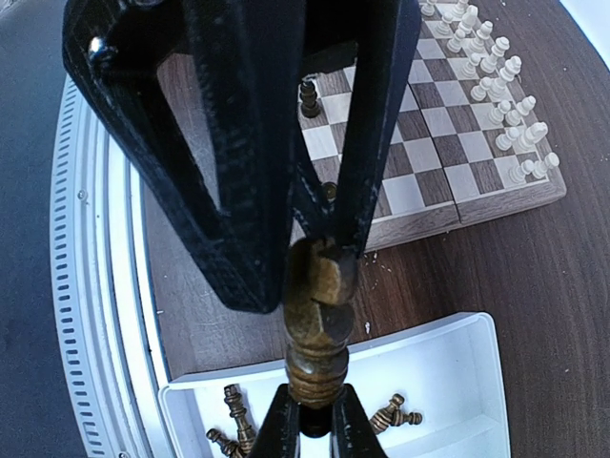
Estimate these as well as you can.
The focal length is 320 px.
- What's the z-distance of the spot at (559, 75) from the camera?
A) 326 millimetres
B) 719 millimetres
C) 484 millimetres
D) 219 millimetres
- A) 326 millimetres
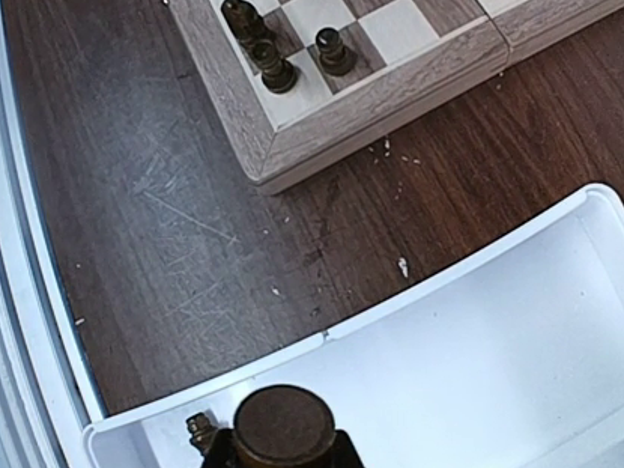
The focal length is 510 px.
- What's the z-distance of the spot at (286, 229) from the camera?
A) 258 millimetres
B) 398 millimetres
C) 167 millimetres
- A) 258 millimetres
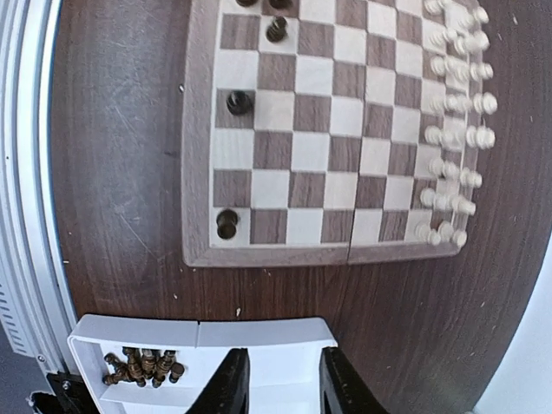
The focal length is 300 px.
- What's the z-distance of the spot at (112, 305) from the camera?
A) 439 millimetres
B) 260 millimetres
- B) 260 millimetres
